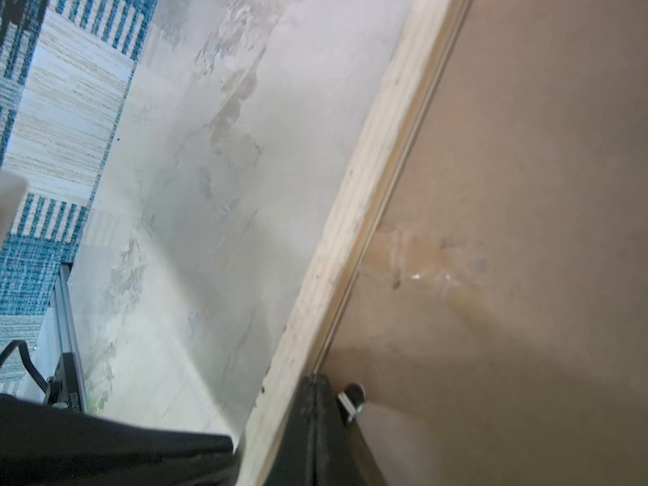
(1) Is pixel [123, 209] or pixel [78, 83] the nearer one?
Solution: pixel [123, 209]
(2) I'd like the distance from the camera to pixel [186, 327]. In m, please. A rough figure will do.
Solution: 0.18 meters
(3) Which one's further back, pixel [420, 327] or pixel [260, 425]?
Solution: pixel [260, 425]
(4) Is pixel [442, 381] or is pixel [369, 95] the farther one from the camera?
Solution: pixel [369, 95]
